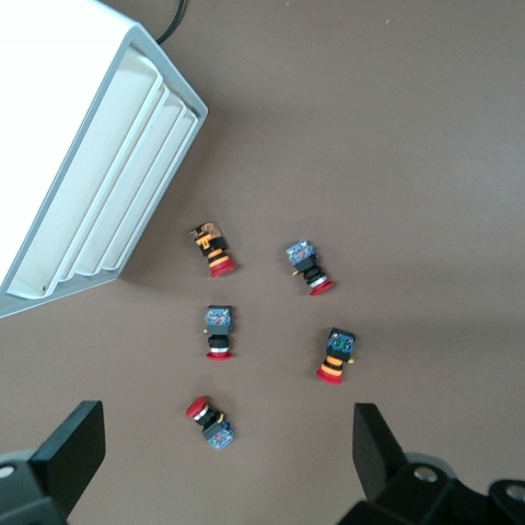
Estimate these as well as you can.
The white slotted rack @ x=67, y=186 - up or down from the gripper's centerline in the wrist image?
That's a move up.
so is the white slotted rack @ x=67, y=186 left of the tool tip or what
(yes/no)
yes
Where along the depth axis is the white slotted rack @ x=67, y=186, counting from the camera? Roughly is fine.
376 mm from the camera.
